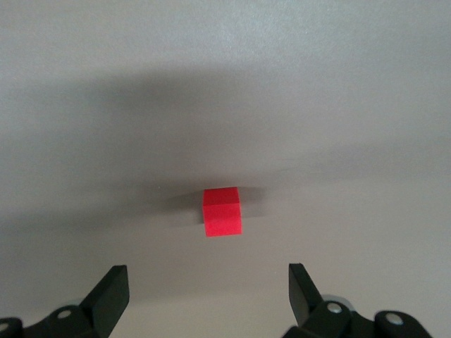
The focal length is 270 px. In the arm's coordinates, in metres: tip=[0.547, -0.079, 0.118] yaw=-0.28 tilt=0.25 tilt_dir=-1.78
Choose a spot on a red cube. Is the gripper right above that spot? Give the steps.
Red cube: pixel (223, 211)
Spot straight below the gripper: (212, 185)
Offset right in the picture: about 0.010 m
Offset up in the picture: about -0.012 m
Picture right, in the arm's axes = (cos(yaw), sin(yaw)) = (cos(-0.28), sin(-0.28)) = (0.961, -0.276)
Picture up, in the arm's axes = (-sin(yaw), cos(yaw)) = (0.276, 0.961)
Move = offset right * picture right + offset up * picture up = 0.010 * (0.961, -0.276) + (-0.012) * (0.276, 0.961) = (0.006, -0.014) m
Target = tip + move = (0.547, -0.079) + (0.006, -0.014) = (0.553, -0.093) m
Distance to move = sqrt(0.006^2 + (-0.014)^2) = 0.015 m
Lined up (within 0.02 m)? 0.015 < 0.02, so yes
